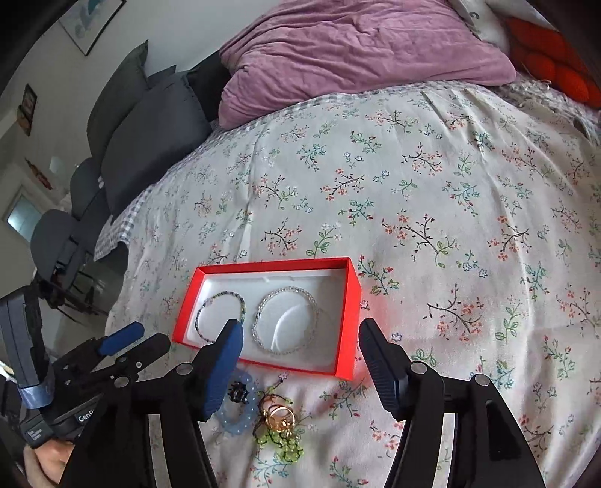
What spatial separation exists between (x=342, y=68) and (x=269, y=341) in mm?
555

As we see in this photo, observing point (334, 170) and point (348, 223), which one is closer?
point (348, 223)

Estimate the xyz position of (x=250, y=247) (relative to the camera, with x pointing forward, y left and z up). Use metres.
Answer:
(0.307, 0.069, 0.023)

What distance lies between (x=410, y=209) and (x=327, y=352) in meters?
0.174

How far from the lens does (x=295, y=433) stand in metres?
0.172

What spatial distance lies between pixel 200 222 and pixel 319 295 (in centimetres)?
30.9

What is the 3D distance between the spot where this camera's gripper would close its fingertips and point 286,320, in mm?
75

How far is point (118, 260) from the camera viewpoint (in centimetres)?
79.6

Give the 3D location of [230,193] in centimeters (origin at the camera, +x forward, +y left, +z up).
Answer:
(37.5, 12.3, 12.2)

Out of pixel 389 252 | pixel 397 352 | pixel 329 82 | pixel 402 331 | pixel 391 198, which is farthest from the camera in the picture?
pixel 329 82

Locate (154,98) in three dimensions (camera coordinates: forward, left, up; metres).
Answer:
(0.559, 0.548, 0.615)

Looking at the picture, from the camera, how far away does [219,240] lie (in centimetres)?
33.4

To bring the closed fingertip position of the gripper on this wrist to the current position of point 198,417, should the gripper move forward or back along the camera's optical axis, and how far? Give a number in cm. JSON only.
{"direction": "back", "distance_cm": 7.1}

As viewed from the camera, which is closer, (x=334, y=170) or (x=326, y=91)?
(x=334, y=170)

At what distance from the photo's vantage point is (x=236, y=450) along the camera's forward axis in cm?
17.4

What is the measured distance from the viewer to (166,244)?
45.7 cm

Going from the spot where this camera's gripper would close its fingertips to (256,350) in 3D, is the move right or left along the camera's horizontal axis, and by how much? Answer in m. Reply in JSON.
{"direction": "left", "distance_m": 0.042}

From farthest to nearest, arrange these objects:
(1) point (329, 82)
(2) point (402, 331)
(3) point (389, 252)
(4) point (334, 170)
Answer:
(1) point (329, 82) → (4) point (334, 170) → (3) point (389, 252) → (2) point (402, 331)

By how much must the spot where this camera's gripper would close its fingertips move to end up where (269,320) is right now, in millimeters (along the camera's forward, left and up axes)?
(76, 30, -14)

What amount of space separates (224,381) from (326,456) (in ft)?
0.482

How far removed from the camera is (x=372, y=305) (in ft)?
0.684

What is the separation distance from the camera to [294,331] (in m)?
0.192

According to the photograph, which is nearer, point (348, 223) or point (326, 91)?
point (348, 223)

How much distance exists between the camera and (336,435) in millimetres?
156

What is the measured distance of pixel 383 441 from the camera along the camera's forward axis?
137 millimetres

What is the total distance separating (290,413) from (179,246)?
1.127 feet

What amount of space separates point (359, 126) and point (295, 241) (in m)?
0.206
